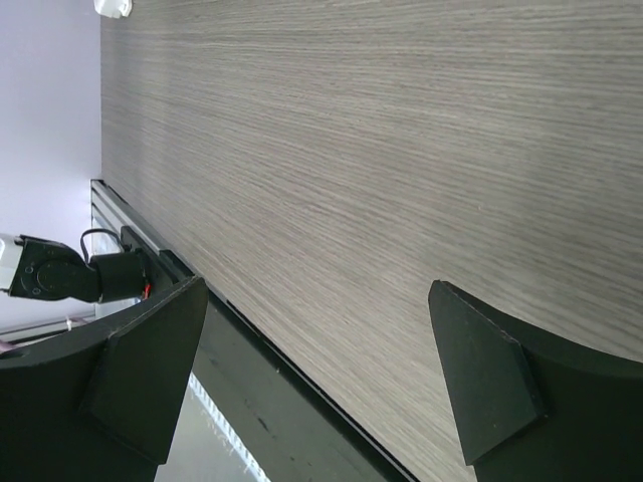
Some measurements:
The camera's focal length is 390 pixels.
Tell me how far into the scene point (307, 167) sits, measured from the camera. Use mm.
271

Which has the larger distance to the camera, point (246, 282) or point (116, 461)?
point (246, 282)

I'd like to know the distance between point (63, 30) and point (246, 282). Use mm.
560

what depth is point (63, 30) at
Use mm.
607

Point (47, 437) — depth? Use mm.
65

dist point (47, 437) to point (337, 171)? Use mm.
208

